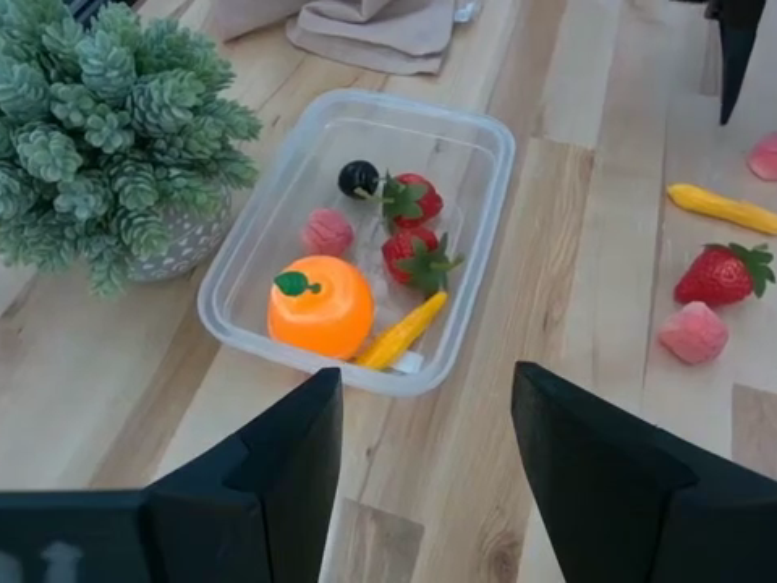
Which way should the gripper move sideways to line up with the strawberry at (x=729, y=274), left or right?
right
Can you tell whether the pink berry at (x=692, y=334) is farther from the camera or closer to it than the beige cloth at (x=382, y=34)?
closer
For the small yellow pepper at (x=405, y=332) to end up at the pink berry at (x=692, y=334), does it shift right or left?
right
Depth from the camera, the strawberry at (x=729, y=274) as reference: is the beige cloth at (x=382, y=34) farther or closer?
farther
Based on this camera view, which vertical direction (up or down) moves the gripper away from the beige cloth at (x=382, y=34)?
down
